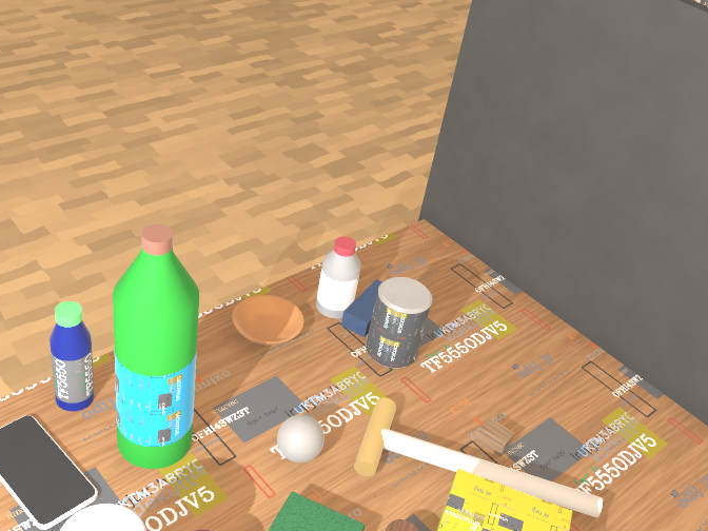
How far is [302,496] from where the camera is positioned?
0.951m

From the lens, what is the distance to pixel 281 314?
121.9 centimetres

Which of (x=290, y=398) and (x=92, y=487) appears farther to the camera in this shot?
(x=290, y=398)

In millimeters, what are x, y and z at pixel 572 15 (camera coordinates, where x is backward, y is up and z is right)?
(-1132, 332, 290)

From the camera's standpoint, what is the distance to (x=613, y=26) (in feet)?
3.586

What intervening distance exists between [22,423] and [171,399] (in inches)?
8.31

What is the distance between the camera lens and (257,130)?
9.407 ft

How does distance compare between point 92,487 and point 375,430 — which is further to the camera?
point 375,430

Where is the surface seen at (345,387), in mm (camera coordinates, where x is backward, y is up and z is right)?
(-1137, -163, -12)

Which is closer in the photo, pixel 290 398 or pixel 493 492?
pixel 493 492

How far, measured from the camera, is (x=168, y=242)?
2.712ft

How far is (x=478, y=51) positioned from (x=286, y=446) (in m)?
0.653

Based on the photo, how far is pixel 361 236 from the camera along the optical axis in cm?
248.0

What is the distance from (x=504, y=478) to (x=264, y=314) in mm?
407

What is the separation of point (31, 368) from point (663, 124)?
1440 millimetres

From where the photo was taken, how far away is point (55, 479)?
3.102ft

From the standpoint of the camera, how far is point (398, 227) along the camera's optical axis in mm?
2546
